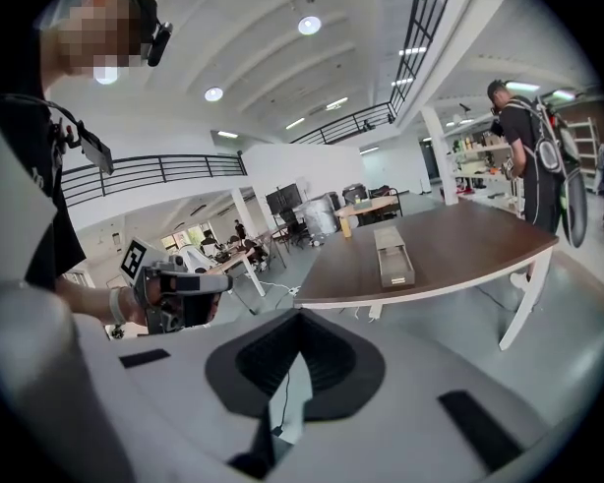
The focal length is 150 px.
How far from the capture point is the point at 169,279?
6.49 inches

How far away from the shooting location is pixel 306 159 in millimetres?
4220

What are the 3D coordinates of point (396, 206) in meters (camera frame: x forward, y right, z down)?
(2.402, 1.728, -0.637)

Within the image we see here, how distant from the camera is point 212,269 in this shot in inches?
65.17

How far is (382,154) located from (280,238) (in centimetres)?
546.0

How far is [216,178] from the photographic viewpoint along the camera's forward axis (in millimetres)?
3937

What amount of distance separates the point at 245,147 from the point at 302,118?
3.649m

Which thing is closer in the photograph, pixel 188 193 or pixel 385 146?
pixel 188 193

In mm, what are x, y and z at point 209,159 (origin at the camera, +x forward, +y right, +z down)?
(3855, -2929, -2573)

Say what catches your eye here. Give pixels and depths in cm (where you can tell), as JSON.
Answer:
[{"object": "box", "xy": [392, 256], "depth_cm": 58.8}, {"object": "backpack", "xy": [547, 153]}]

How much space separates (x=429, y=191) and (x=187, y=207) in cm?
920.1

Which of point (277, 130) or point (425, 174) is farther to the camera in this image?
point (277, 130)

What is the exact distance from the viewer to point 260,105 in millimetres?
4946

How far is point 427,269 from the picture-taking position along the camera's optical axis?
44.7 cm

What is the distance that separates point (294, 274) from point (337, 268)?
1.855 metres

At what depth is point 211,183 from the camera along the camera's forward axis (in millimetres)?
3770

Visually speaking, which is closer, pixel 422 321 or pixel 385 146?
pixel 422 321

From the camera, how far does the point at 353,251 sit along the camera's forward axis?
81.6cm
